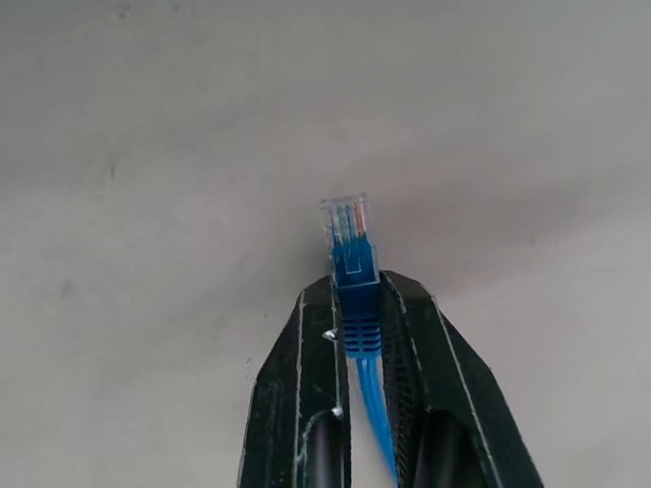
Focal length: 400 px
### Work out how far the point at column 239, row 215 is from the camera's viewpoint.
96 millimeters.

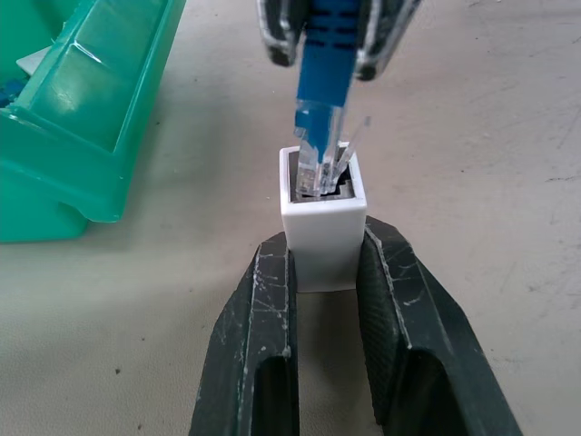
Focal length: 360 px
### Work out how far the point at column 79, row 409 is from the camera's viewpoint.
83 millimeters.

